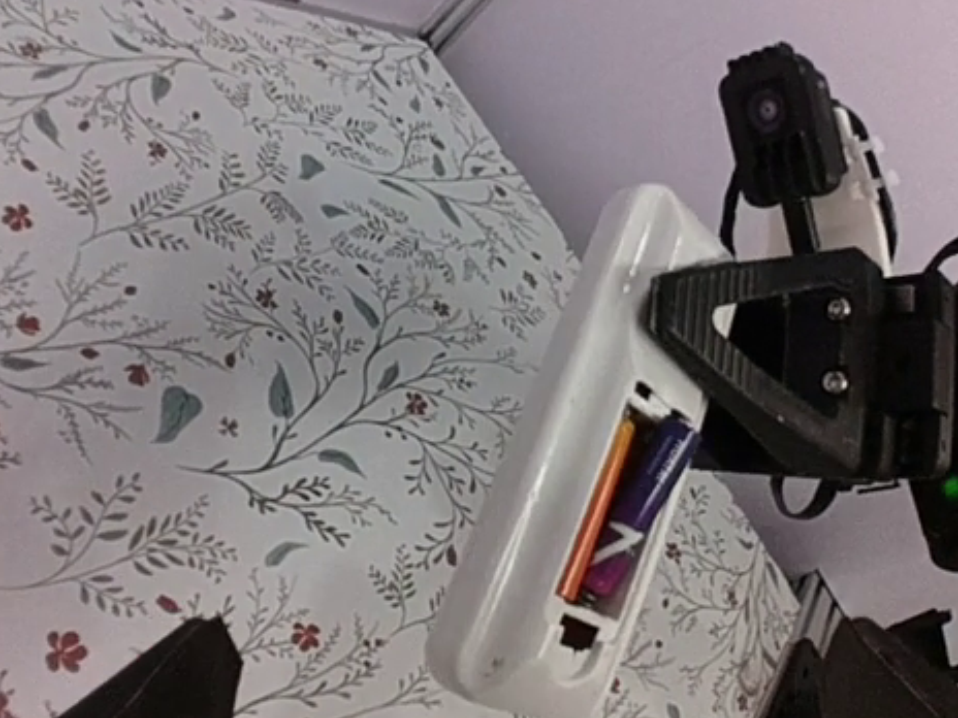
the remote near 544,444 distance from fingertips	6cm
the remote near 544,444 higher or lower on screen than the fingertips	higher
